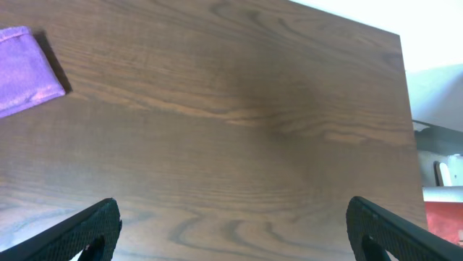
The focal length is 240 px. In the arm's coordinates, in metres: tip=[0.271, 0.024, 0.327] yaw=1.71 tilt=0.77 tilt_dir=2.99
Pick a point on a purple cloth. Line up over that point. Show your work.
Purple cloth: at (31, 86)
Where the gripper would land: (178, 205)
Gap right in the image ≈ -0.239 m
Gap up in the image ≈ 0.173 m
Image right, in the arm's axes = (cos(yaw), sin(yaw)) = (cos(1.71), sin(1.71)) = (-0.139, 0.990)
Image up, in the arm's axes = (-sin(yaw), cos(yaw)) = (-0.990, -0.139)
Move = gap right · image right + gap up · image up = -0.239 · (-0.139, 0.990) + 0.173 · (-0.990, -0.139) = (-0.138, -0.261) m
New position = tip + move = (0.271, 0.024) + (-0.138, -0.261) = (0.133, -0.237) m
Distance to move = √((-0.138)² + (-0.261)²) = 0.295 m
Already lined up (within 0.02 m)? 0.295 ≥ 0.02, so no
